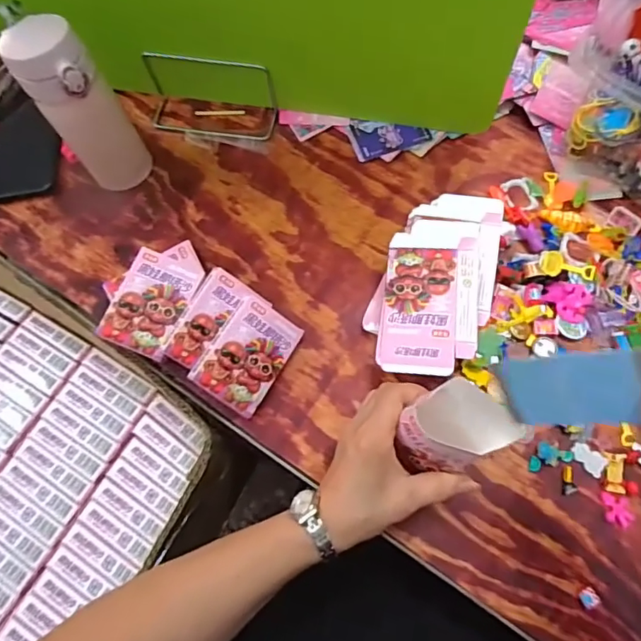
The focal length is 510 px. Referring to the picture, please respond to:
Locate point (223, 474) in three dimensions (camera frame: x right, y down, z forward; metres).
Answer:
(-0.096, 0.149, 0.538)

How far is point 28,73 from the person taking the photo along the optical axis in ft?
1.35

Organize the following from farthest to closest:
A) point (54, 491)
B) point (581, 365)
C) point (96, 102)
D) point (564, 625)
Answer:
point (54, 491) → point (96, 102) → point (564, 625) → point (581, 365)

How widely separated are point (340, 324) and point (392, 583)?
0.770 feet

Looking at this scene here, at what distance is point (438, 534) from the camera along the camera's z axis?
0.45 metres

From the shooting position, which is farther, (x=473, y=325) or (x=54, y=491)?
(x=54, y=491)

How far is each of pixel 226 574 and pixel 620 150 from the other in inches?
21.13

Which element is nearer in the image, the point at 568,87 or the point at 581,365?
the point at 581,365

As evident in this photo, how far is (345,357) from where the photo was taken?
0.50m

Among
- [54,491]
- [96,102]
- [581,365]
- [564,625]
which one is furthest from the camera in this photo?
[54,491]

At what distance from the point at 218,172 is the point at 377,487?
386 millimetres

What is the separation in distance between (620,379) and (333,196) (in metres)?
0.37

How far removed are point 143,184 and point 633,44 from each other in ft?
1.81

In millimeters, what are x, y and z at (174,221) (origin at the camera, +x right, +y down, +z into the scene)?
(-162, -114, 565)

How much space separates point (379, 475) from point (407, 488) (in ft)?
0.08

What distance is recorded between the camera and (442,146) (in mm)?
579

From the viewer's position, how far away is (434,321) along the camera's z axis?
461 millimetres

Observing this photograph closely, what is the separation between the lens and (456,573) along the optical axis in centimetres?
44.4

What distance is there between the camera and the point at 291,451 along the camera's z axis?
1.587 feet

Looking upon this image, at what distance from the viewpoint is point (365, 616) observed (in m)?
0.47

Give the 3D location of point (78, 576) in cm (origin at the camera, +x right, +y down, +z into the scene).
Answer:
(-22.3, 23.1, 51.8)

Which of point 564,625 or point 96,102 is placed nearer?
point 564,625

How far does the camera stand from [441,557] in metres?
0.45
